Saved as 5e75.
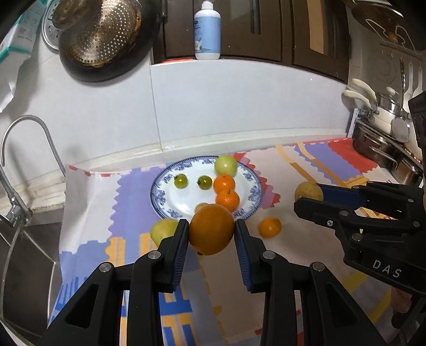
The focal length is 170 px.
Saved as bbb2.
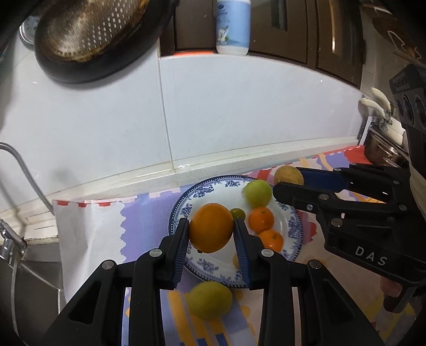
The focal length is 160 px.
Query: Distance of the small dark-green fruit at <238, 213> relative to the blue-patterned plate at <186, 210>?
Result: My estimate is 8.6 centimeters.
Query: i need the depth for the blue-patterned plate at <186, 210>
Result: It's 27.2 centimeters away.
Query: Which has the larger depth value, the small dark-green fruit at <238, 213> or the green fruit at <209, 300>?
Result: Probably the small dark-green fruit.
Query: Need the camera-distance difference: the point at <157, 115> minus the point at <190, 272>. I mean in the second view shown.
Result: About 3.5 centimeters further away.
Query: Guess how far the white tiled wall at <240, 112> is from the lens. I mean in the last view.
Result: It's roughly 27.5 centimeters from the lens.
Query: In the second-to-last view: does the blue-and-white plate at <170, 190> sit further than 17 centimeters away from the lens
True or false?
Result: True.
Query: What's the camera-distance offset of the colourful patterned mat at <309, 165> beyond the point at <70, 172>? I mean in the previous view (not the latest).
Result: Just about 15.0 centimeters.
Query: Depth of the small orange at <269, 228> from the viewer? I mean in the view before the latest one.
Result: I'd say 22.4 centimeters.
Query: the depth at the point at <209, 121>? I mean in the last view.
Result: Roughly 27.0 centimeters from the viewpoint.
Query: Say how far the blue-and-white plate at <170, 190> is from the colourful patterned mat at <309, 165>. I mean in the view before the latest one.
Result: About 36.2 centimeters, straight-line.
